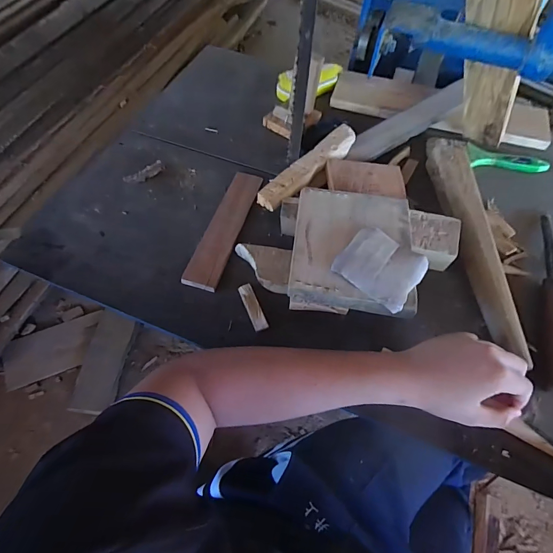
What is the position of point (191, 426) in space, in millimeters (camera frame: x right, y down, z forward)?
(-76, 134, 301)

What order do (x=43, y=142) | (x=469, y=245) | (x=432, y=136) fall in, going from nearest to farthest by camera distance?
(x=469, y=245)
(x=432, y=136)
(x=43, y=142)

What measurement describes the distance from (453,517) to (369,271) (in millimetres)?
572

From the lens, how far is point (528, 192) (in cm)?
63.0

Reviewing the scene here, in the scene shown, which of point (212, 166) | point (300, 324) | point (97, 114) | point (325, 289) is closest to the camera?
point (325, 289)

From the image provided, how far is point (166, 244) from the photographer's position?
52.7 cm

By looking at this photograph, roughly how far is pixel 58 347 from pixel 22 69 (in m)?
0.827

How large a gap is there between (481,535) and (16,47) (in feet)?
5.923

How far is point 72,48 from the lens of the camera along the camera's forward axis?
1.106 meters

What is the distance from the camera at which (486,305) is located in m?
0.474

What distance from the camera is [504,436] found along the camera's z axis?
0.394 meters

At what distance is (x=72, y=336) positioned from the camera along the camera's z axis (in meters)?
1.176

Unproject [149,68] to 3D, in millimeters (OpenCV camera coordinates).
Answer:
(-485, -776, 1389)

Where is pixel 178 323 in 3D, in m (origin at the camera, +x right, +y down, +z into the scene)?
(-0.134, 0.065, 0.468)

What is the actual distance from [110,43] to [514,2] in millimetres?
1265

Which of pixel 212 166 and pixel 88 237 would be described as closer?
pixel 88 237

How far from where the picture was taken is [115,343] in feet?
3.675

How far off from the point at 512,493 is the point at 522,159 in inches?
36.63

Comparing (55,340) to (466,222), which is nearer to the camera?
(466,222)

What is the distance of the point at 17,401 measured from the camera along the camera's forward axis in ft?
3.469

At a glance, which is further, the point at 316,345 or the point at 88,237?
the point at 88,237

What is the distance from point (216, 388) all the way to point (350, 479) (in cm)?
28.0

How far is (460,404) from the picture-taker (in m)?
0.358
